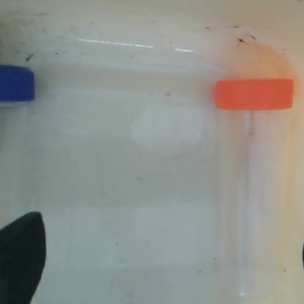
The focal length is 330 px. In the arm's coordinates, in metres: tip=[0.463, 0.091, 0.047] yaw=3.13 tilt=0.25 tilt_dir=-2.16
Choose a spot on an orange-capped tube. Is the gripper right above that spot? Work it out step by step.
Orange-capped tube: pixel (253, 92)
Going straight down, the gripper lands at: (163, 196)
Error right in the image ≈ 0.038 m
Error up in the image ≈ 0.052 m
Image right, in the arm's axes = (cos(yaw), sin(yaw)) = (cos(3.13), sin(3.13)) = (-1.000, 0.012)
Image up, in the arm's axes = (-sin(yaw), cos(yaw)) = (-0.012, -1.000)
Move = error right · image right + error up · image up = 0.038 · (-1.000, 0.012) + 0.052 · (-0.012, -1.000) = (-0.039, -0.052) m
Goal = tip + move = (0.463, 0.091) + (-0.039, -0.052) = (0.424, 0.039) m
Distance to move = √((-0.039)² + (-0.052)²) = 0.065 m
Lined up (within 0.02 m)? 0.065 ≥ 0.02, so no
